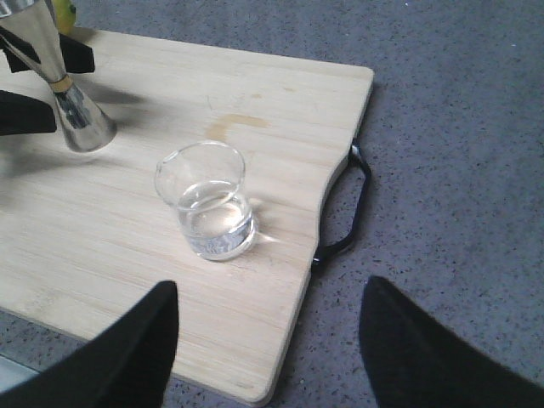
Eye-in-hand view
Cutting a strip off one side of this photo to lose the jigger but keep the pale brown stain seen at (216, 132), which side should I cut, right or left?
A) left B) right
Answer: A
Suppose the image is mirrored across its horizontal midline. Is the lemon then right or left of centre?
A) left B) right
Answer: A
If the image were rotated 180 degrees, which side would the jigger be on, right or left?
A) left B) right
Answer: B
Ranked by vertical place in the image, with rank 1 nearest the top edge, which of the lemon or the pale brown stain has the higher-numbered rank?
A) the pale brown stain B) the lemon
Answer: A
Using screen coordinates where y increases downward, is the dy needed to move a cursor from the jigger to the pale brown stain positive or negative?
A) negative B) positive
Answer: B
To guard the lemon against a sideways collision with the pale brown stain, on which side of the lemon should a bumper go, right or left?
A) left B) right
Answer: B
